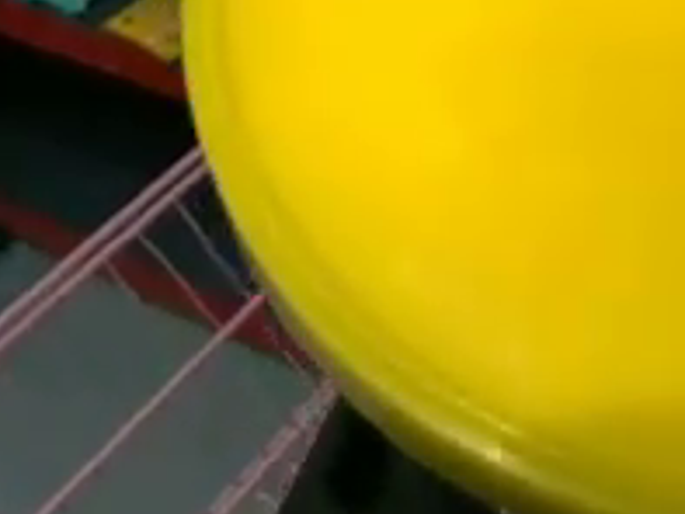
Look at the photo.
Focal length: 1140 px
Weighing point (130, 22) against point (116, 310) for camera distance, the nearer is point (130, 22).
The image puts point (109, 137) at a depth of 1.65 m.
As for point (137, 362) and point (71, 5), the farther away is point (137, 362).
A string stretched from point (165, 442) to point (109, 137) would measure 0.45 m.
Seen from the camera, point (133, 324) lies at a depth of 1.59 m.
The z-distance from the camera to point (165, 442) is 1.45 m.
